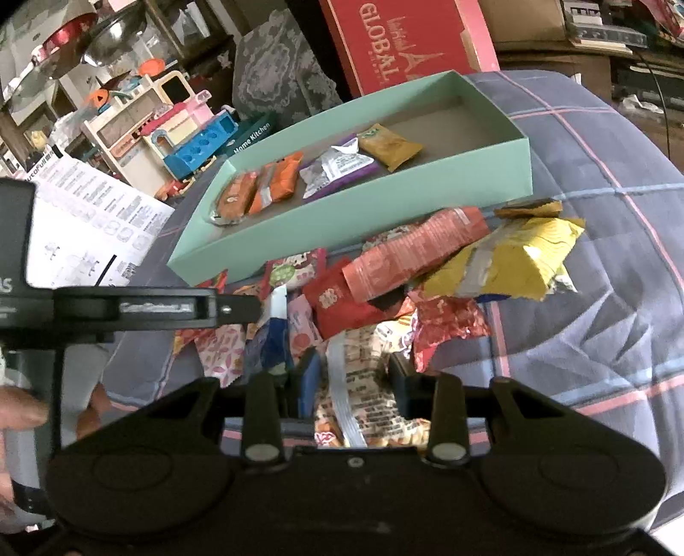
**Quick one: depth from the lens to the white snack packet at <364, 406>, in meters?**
Its depth is about 0.126 m.

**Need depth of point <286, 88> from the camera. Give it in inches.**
37.9 in or so.

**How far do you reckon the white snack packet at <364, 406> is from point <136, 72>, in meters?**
Straight line: 1.408 m.

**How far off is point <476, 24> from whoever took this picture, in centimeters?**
The depth is 45.9 cm.

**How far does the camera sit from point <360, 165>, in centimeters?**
Its depth is about 33.7 cm.

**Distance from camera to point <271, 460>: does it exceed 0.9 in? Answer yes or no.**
yes

